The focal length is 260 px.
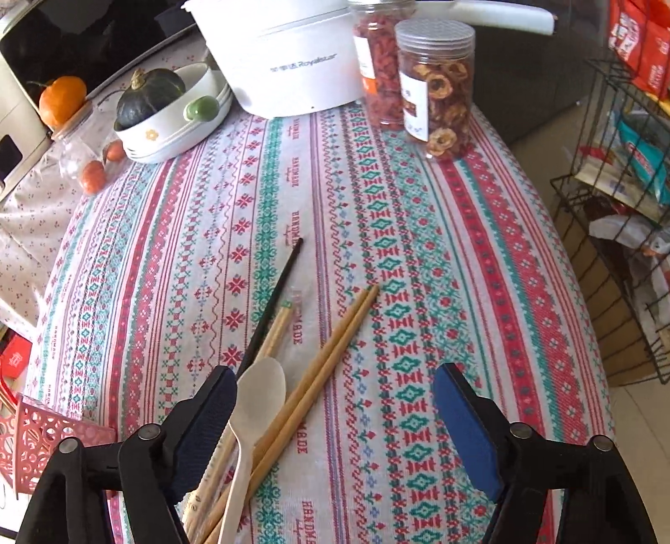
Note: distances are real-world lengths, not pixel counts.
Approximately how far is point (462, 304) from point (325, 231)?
11.7 cm

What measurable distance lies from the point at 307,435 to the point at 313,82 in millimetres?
310

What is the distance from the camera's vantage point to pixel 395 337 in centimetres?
18.9

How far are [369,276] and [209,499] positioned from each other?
0.627 ft

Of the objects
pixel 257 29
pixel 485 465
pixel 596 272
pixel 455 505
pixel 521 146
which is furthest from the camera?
pixel 521 146

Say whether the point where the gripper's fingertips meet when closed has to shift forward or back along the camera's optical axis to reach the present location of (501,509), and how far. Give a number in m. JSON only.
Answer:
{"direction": "back", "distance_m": 0.084}

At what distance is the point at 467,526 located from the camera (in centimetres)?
12.1

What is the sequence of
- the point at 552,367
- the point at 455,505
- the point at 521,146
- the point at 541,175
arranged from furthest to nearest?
the point at 521,146
the point at 541,175
the point at 552,367
the point at 455,505

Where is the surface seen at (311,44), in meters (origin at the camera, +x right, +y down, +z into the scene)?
(-0.023, -0.221, 0.227)

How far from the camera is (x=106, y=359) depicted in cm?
22.6

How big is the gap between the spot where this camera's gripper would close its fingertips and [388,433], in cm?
6.7

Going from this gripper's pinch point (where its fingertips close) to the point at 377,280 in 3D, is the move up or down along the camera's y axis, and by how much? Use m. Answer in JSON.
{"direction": "up", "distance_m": 0.037}

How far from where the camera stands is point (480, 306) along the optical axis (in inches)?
7.28

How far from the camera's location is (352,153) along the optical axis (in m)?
0.276

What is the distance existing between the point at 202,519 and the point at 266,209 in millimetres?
253

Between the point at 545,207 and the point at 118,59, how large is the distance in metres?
0.657

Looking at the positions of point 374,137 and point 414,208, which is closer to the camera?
point 414,208

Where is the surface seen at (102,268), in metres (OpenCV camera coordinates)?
(-0.266, -0.015, 0.278)

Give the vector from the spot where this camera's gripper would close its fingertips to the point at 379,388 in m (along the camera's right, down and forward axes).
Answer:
(0.024, 0.027, 0.047)

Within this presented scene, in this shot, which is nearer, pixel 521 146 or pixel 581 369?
pixel 581 369

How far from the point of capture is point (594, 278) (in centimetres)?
30.1

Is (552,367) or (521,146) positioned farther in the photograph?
(521,146)

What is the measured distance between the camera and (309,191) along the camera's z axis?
263 mm

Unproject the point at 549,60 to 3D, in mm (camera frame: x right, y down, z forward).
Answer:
(502, -520, 455)

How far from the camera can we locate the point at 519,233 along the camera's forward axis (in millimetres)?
200

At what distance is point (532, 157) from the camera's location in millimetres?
607

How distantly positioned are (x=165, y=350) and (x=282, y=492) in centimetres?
14.3
